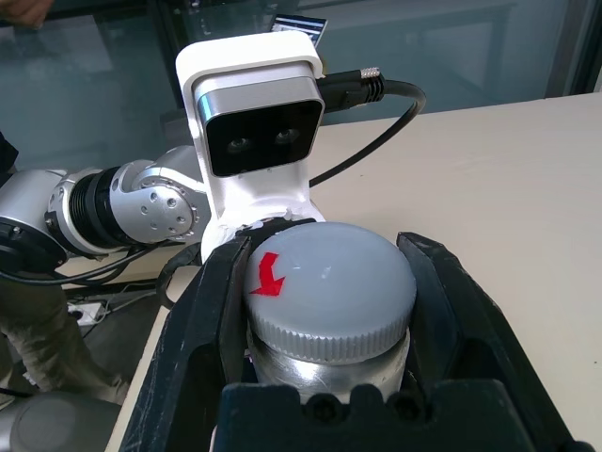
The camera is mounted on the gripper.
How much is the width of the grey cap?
5.0 centimetres
